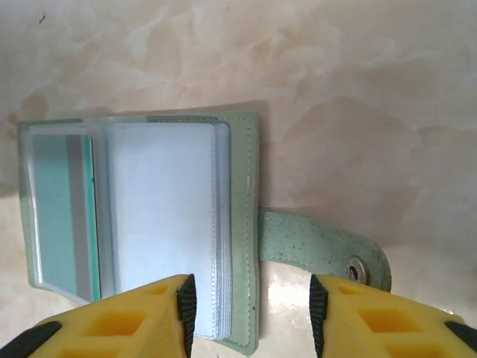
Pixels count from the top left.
What's the approach-axis offset to the teal credit card located at (x=64, y=172) from the fingertips? Answer: 8.3 cm
Check whether the end effector's approach axis comes within 5 cm of the teal credit card located at (x=64, y=172). True or false? Answer: False
